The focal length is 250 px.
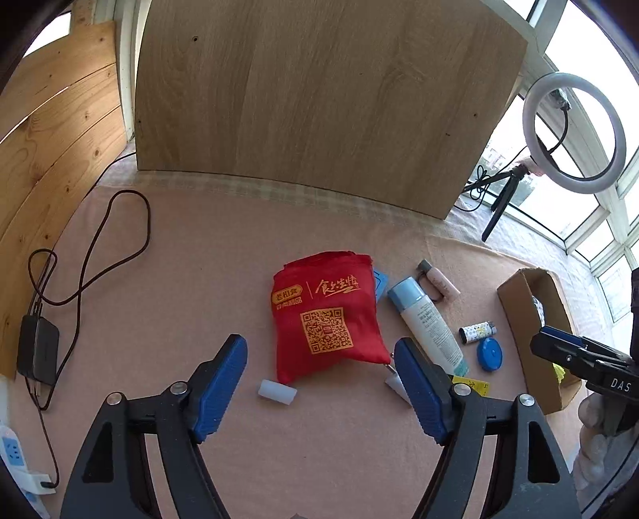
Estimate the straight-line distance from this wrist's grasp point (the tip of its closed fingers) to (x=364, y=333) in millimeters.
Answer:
87

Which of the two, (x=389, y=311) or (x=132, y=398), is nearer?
(x=132, y=398)

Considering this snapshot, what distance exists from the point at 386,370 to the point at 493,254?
0.363m

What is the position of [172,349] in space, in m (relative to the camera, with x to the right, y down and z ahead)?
(-0.136, 0.071, 0.187)

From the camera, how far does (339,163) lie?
1.091 feet

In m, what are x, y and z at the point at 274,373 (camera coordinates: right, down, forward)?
(-0.041, 0.091, 0.205)

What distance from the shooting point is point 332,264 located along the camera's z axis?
0.230m

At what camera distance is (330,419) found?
0.193m

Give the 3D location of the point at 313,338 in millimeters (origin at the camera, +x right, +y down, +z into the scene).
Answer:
(-6, 53, 190)

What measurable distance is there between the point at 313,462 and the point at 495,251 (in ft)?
1.646

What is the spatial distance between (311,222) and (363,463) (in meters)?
0.285

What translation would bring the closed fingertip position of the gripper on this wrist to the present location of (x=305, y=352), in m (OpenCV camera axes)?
(-0.012, 0.030, 0.060)

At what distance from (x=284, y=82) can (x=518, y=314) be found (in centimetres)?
48.8

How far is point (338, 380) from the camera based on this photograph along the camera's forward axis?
21.6 centimetres

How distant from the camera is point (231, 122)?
26.9 cm

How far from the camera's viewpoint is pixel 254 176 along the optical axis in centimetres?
33.4

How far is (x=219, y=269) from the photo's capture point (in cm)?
24.5

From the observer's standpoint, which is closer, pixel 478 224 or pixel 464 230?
pixel 464 230

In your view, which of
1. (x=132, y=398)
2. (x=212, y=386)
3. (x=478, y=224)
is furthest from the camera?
(x=478, y=224)

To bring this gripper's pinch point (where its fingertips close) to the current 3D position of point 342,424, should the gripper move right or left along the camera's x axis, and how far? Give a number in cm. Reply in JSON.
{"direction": "right", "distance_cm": 2.0}

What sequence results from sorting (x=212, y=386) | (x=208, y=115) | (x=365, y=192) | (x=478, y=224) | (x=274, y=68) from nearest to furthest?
(x=212, y=386)
(x=274, y=68)
(x=208, y=115)
(x=365, y=192)
(x=478, y=224)

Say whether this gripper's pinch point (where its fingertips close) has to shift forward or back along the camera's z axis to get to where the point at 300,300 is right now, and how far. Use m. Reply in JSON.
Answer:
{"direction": "forward", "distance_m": 0.077}

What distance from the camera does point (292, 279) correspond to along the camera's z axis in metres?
0.227

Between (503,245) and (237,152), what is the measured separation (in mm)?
577

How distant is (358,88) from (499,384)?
1.469ft

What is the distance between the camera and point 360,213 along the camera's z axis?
0.355m

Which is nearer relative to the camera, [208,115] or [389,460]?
[389,460]
